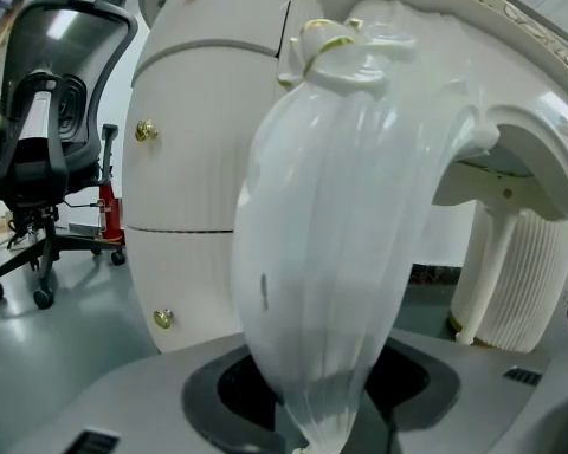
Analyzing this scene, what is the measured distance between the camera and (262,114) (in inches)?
13.60

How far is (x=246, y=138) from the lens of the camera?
1.164 ft

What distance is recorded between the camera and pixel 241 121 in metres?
0.350

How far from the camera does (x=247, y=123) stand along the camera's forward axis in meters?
0.350

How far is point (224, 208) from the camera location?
0.382 metres

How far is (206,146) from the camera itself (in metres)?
0.378

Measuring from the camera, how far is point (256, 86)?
1.100ft
